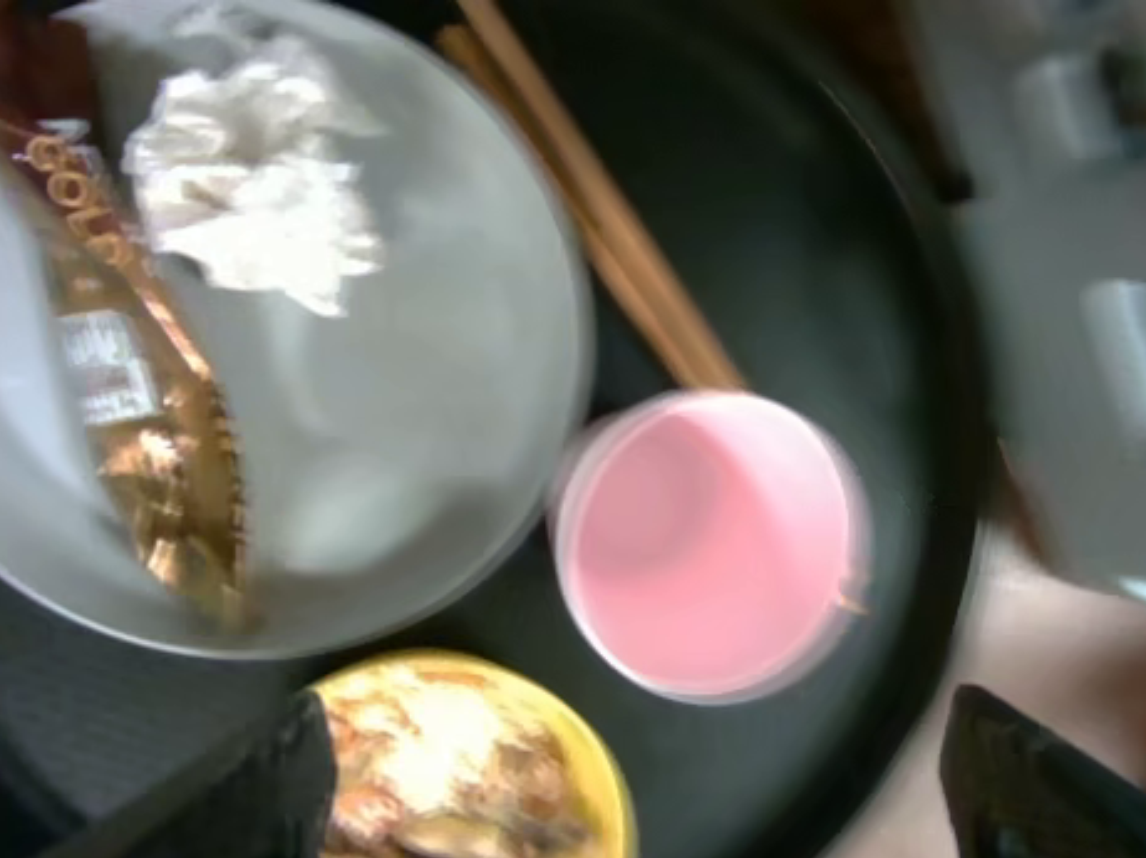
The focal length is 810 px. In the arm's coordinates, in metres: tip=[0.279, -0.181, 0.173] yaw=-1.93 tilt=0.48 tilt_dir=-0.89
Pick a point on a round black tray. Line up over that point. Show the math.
Round black tray: pixel (28, 720)
Going straight down, the gripper lands at: (507, 529)
Gap right in the image ≈ -0.138 m
Gap up in the image ≈ -0.055 m
Image right, in the arm's axes = (cos(yaw), sin(yaw)) = (cos(-1.93), sin(-1.93)) = (-0.352, -0.936)
Image up, in the arm's axes = (-sin(yaw), cos(yaw)) = (0.936, -0.352)
Move = gap right * image right + gap up * image up = -0.138 * (-0.352, -0.936) + (-0.055) * (0.936, -0.352) = (-0.003, 0.149) m
Goal = tip + move = (0.279, -0.181) + (-0.003, 0.149) = (0.276, -0.032) m
Distance to move = sqrt((-0.003)^2 + 0.149^2) = 0.149 m
Lined up to begin with (within 0.02 m)? 0.149 >= 0.02, so no
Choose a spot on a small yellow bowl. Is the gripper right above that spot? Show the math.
Small yellow bowl: pixel (596, 856)
Going straight down, the gripper lands at: (507, 529)
Gap right in the image ≈ 0.028 m
Gap up in the image ≈ -0.105 m
Image right, in the arm's axes = (cos(yaw), sin(yaw)) = (cos(-1.93), sin(-1.93)) = (-0.352, -0.936)
Image up, in the arm's axes = (-sin(yaw), cos(yaw)) = (0.936, -0.352)
Move = gap right * image right + gap up * image up = 0.028 * (-0.352, -0.936) + (-0.105) * (0.936, -0.352) = (-0.108, 0.011) m
Goal = tip + move = (0.279, -0.181) + (-0.108, 0.011) = (0.171, -0.170) m
Distance to move = sqrt((-0.108)^2 + 0.011^2) = 0.109 m
Lined up (within 0.02 m)? 0.109 >= 0.02, so no
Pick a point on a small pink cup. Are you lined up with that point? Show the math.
Small pink cup: pixel (710, 512)
Going straight down, the gripper lands at: (507, 529)
Gap right in the image ≈ 0.066 m
Gap up in the image ≈ 0.004 m
Image right, in the arm's axes = (cos(yaw), sin(yaw)) = (cos(-1.93), sin(-1.93)) = (-0.352, -0.936)
Image up, in the arm's axes = (-sin(yaw), cos(yaw)) = (0.936, -0.352)
Move = gap right * image right + gap up * image up = 0.066 * (-0.352, -0.936) + 0.004 * (0.936, -0.352) = (-0.019, -0.063) m
Goal = tip + move = (0.279, -0.181) + (-0.019, -0.063) = (0.260, -0.244) m
Distance to move = sqrt((-0.019)^2 + (-0.063)^2) = 0.066 m
Lined up (within 0.02 m)? 0.066 >= 0.02, so no
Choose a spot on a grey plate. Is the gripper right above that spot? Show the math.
Grey plate: pixel (408, 405)
Going straight down, the gripper lands at: (507, 529)
Gap right in the image ≈ -0.031 m
Gap up in the image ≈ 0.039 m
Image right, in the arm's axes = (cos(yaw), sin(yaw)) = (cos(-1.93), sin(-1.93)) = (-0.352, -0.936)
Image up, in the arm's axes = (-sin(yaw), cos(yaw)) = (0.936, -0.352)
Move = gap right * image right + gap up * image up = -0.031 * (-0.352, -0.936) + 0.039 * (0.936, -0.352) = (0.047, 0.015) m
Goal = tip + move = (0.279, -0.181) + (0.047, 0.015) = (0.326, -0.166) m
Distance to move = sqrt(0.047^2 + 0.015^2) = 0.049 m
Lined up (within 0.02 m)? 0.049 >= 0.02, so no
